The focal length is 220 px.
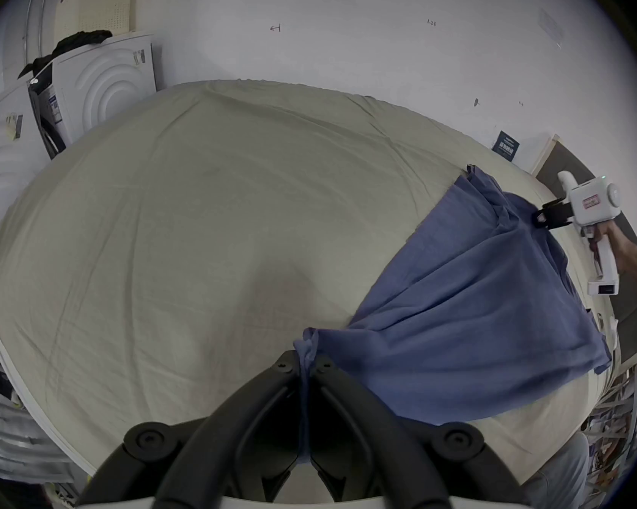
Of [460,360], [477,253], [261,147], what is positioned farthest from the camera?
[261,147]

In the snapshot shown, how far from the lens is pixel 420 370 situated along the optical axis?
14.7 cm

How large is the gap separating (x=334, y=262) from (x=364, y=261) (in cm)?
2.9

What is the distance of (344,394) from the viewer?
6.9 centimetres

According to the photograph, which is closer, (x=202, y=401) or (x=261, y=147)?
(x=202, y=401)

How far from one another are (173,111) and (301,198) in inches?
18.19

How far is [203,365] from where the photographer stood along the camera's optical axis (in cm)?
11.8

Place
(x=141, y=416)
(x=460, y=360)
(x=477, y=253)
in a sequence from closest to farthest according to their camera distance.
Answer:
(x=141, y=416) < (x=460, y=360) < (x=477, y=253)

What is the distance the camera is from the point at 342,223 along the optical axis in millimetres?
215

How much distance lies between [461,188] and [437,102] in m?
0.814

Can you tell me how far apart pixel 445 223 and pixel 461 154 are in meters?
0.408

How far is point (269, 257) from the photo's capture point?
17.8 centimetres

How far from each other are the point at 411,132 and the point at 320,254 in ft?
1.609

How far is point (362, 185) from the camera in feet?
0.858

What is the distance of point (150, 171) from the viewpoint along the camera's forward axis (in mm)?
226

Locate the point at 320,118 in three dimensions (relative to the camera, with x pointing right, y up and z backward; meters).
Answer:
(0.009, 0.284, -0.394)

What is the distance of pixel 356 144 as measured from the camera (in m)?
0.334

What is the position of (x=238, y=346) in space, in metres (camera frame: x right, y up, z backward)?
(-0.054, -0.063, -0.131)

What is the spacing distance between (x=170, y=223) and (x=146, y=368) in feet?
0.457

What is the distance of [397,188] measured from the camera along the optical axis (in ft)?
0.898

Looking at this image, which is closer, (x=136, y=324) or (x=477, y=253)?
(x=136, y=324)

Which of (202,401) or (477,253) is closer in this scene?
(202,401)

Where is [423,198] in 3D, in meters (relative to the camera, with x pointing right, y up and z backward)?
(0.147, 0.079, -0.274)
